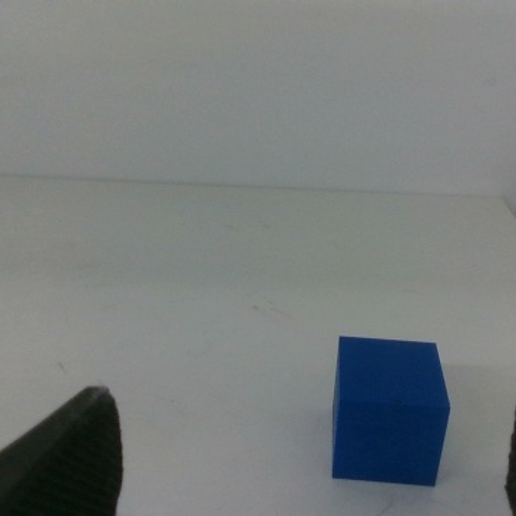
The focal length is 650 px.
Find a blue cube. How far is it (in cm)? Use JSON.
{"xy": [389, 409], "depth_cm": 28.6}
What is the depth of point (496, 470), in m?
0.32
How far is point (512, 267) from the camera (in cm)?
51.7
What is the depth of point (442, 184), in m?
0.64
